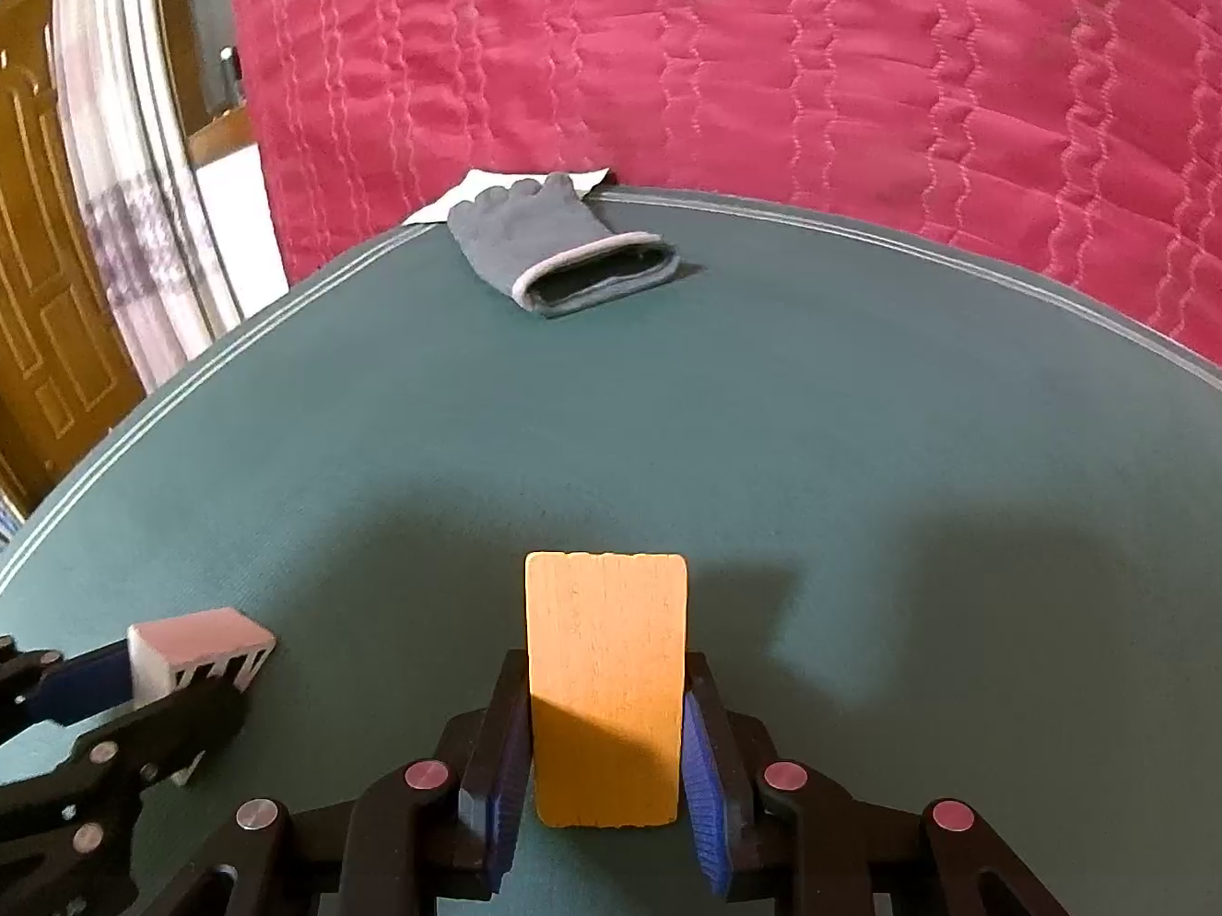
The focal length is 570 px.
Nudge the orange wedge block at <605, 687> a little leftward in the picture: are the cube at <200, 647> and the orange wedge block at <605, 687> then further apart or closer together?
closer together

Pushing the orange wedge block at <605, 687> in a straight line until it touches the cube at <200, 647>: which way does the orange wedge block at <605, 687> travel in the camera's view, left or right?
left

